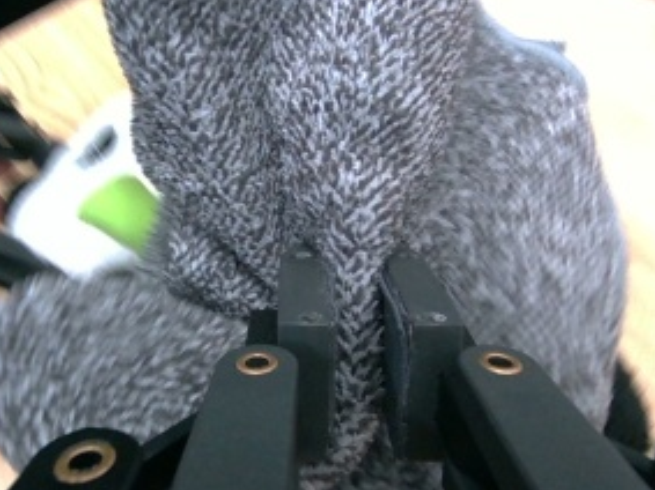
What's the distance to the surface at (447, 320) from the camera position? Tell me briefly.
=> 76 mm.
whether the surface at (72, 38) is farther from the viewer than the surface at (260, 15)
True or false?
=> True
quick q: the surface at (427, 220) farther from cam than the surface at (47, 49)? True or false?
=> False
